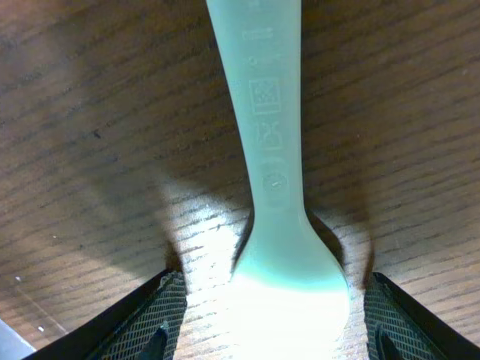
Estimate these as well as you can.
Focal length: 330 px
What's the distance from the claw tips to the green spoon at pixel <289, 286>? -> around 0.9 cm
